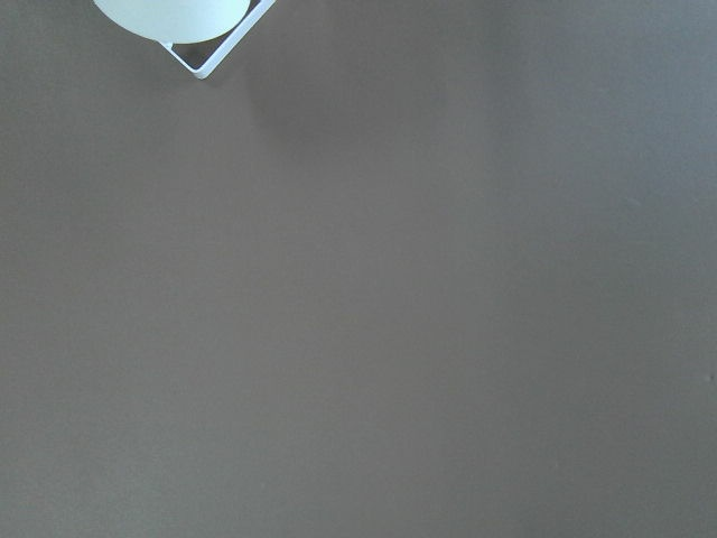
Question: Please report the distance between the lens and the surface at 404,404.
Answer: Around 35.1 cm.

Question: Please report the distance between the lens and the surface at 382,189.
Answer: Around 33.8 cm.

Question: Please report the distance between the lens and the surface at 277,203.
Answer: Around 33.5 cm.

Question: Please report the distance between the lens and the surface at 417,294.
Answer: Around 34.5 cm.

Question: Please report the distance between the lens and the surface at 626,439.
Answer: Around 36.2 cm.

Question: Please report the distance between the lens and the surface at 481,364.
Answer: Around 35.2 cm.

